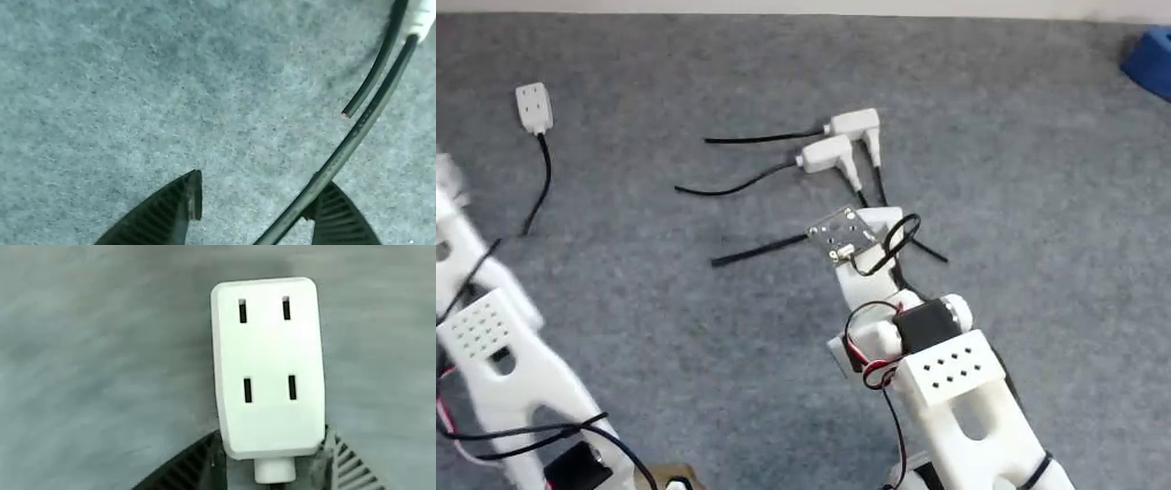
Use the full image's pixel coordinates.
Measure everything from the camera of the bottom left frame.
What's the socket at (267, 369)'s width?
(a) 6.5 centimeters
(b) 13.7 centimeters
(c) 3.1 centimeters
(c) 3.1 centimeters

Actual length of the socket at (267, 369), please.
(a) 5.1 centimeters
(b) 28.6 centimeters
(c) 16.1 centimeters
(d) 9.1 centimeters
(a) 5.1 centimeters

